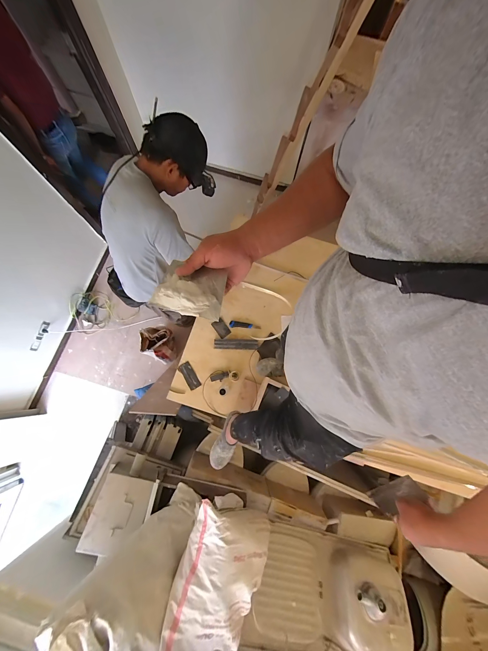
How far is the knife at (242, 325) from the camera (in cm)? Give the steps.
Opposite edges: (228, 325), (260, 326)
True size across the line of sight ≈ 18.2 cm
Size in the image = √((260 − 228)² + (326 − 325)²) = 32 px
Focal length ≈ 240 px
Depth = focal length × true size ÷ size in the image = 240 × 18.2 ÷ 32 = 136.5 cm
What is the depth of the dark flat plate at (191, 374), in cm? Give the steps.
Opposite edges: (182, 363), (197, 388)
True size across the line of sight ≈ 15.7 cm
Size in the image = √((197 − 182)² + (388 − 363)²) = 29 px
Depth = focal length × true size ÷ size in the image = 240 × 15.7 ÷ 29 = 129.9 cm
